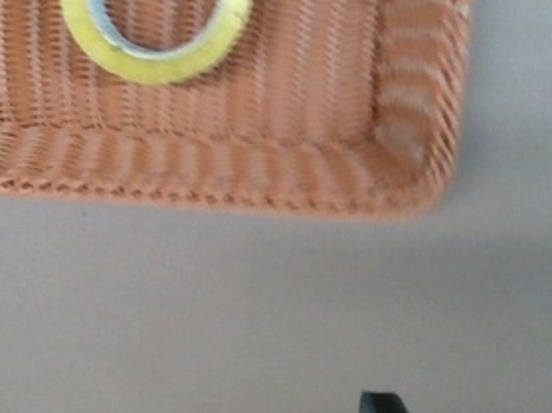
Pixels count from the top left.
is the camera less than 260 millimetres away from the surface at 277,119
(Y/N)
N

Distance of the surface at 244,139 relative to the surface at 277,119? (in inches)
1.0 inches

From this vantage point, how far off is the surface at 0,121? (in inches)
19.5 inches

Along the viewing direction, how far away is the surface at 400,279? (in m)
0.543 metres

